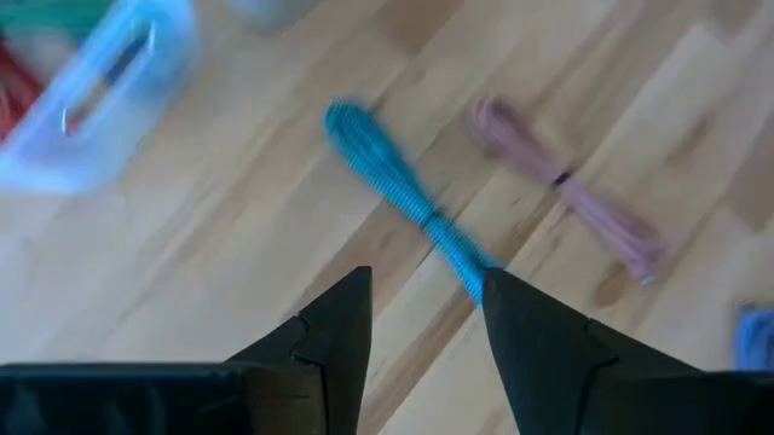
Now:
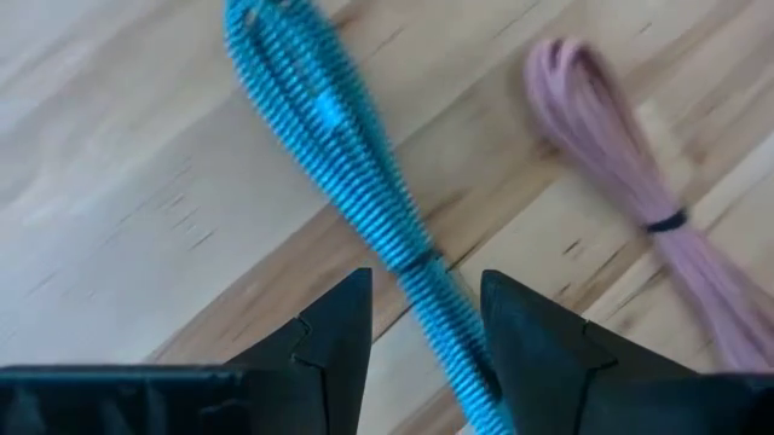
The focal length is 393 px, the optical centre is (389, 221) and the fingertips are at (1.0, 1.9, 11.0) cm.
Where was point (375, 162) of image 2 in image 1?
[402, 174]
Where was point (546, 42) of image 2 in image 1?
[477, 98]
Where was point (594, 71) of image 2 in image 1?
[501, 111]
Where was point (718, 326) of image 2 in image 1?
[609, 240]
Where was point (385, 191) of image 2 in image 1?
[411, 185]
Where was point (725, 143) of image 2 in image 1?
[590, 132]
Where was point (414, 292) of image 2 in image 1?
[434, 234]
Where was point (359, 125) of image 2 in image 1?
[391, 157]
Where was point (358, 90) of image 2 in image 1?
[388, 140]
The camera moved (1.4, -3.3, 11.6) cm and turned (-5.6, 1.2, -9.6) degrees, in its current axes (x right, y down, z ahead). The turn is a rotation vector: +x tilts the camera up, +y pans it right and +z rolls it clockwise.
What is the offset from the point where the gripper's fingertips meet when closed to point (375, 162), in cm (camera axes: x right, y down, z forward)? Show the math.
Match in image 1: (402, 174)
Lens distortion: small
With the camera's turn undone = (402, 174) rotated by (5.6, -1.2, 9.6) degrees = (405, 137)
Disparity in x = 405 − 375 = 30 px
Pixels from centre = 405 − 389 = 16 px
Depth = (focal length × move right − pixels from centre × move ahead) / disparity = (393 × 1.4 − 16 × 11.6) / 30 = (550.2 − 185.6) / 30 = 364.6 / 30 = 12.2 cm
Right of the camera = (x − centre x) × depth / focal length = (375 − 389) × 12.2 / 393 = -0.4 cm
Down from the camera = (y − centre y) × depth / focal length = (162 − 221) × 12.2 / 393 = -1.8 cm
Offset = (right, down, depth) − fingertips = (-0.4, -1.8, 12.2) − (1.0, 1.9, 11.0) = (-1.4, -3.7, 1.2) cm
Between the fingers? no
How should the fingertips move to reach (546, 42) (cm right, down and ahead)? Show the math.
Match in image 1: (477, 98)
Lens distortion: small
With the camera's turn undone = (477, 98) rotated by (5.6, -1.2, 9.6) degrees = (494, 72)
Disparity in x = 494 − 546 = -52 px
Pixels from centre = 494 − 389 = 105 px
Depth = (focal length × move right − pixels from centre × move ahead) / disparity = (393 × 1.4 − 105 × 11.6) / (-52) = (550.2 − 1218) / (-52) = -667.8 / (-52) = 12.8 cm
Right of the camera = (x − centre x) × depth / focal length = (546 − 389) × 12.8 / 393 = 5.1 cm
Down from the camera = (y − centre y) × depth / focal length = (42 − 221) × 12.8 / 393 = -5.8 cm
Offset = (right, down, depth) − fingertips = (5.1, -5.8, 12.8) − (1.0, 1.9, 11.0) = (4.1, -7.7, 1.8) cm
Between the fingers? no
